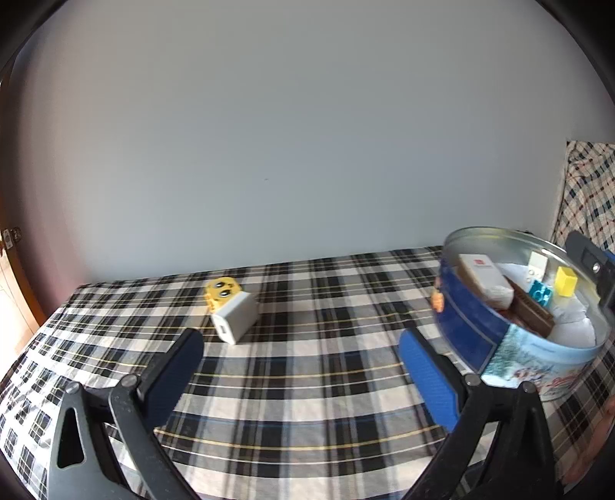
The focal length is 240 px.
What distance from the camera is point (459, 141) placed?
309 millimetres

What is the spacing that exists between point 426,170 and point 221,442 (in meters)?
0.447

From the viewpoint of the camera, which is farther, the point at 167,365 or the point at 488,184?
the point at 488,184

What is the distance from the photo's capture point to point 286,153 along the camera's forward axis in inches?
12.98

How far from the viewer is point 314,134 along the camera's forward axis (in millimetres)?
316

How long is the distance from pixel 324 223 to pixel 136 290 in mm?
357

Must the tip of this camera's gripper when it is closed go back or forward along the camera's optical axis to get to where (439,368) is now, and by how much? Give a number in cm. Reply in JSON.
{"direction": "back", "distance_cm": 6.1}

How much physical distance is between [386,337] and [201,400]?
0.184 meters

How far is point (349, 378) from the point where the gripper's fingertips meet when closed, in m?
0.089

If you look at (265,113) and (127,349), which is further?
(265,113)

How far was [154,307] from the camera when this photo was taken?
0.988 ft

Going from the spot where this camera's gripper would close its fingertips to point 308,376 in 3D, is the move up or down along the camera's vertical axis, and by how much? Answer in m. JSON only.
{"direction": "down", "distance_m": 0.063}

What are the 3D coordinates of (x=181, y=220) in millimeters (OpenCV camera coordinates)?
(-206, -73, 365)

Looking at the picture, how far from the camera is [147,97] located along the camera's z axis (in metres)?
0.267

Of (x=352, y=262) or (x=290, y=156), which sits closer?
(x=290, y=156)

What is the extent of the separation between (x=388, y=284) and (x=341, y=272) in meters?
0.071

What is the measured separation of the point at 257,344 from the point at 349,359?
0.306 ft

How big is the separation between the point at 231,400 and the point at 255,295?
159 millimetres

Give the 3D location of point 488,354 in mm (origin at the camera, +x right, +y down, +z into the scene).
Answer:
(149, 73, 132)

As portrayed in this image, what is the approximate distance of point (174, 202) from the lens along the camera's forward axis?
13.89 inches

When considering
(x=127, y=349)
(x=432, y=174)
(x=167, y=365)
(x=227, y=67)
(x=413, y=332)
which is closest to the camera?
(x=167, y=365)

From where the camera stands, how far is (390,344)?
20.6 cm

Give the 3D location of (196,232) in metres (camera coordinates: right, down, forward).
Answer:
(-0.179, -0.052, 0.374)

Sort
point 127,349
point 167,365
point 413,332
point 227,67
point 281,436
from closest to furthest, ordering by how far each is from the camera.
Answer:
point 167,365, point 413,332, point 281,436, point 127,349, point 227,67

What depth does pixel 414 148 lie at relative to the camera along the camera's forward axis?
321 mm

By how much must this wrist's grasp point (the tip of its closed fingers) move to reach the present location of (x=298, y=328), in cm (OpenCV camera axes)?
(-0.3, 3.5, 11.4)

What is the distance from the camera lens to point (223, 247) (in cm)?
38.4
